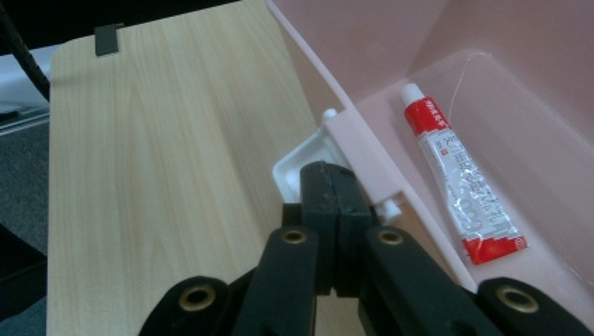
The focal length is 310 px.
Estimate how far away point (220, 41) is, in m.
0.30
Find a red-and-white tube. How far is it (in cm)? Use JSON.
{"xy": [460, 185], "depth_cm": 20.0}
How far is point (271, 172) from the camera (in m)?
0.22
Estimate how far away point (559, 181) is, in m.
0.21
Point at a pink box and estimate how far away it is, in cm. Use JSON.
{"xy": [533, 105], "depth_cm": 22.4}
